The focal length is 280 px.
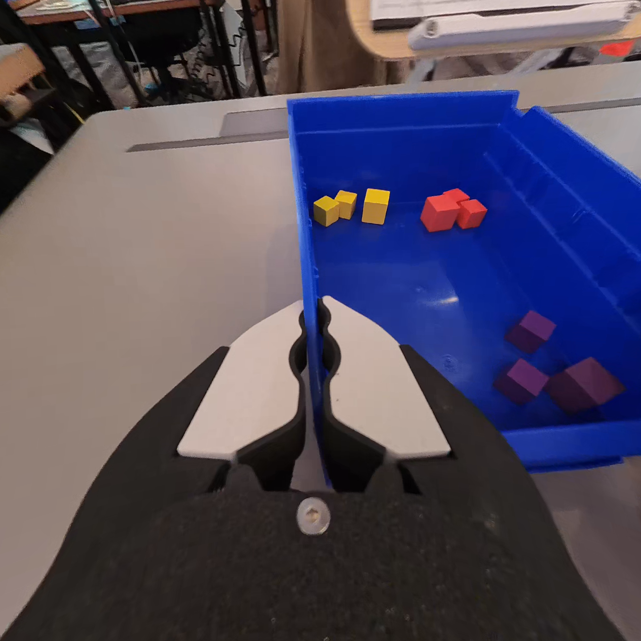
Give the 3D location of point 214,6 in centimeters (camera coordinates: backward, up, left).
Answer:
(-172.7, 193.5, 65.5)

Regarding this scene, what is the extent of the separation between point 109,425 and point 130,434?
18.9 centimetres

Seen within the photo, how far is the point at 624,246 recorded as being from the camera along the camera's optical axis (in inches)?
7.12

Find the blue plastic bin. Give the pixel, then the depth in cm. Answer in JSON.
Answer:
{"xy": [399, 121], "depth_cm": 26.5}

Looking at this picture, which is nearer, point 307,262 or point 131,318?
point 307,262

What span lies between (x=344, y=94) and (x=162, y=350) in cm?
57.5

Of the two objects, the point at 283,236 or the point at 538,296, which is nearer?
the point at 538,296

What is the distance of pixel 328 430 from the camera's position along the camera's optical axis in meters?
0.072

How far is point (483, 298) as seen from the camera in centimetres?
25.1

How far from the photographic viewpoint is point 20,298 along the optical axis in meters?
0.285

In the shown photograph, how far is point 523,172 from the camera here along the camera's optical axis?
0.248m

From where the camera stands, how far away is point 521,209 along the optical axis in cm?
25.2

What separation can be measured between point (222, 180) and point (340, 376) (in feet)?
1.304

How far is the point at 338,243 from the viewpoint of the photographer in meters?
0.290

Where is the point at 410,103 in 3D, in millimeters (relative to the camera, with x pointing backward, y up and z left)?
(-255, 197, -81)

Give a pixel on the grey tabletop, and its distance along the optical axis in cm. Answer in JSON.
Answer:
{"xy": [128, 240], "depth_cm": 32.7}

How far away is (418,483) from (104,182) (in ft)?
1.747

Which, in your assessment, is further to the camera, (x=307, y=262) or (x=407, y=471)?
(x=307, y=262)

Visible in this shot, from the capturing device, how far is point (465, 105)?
259 millimetres
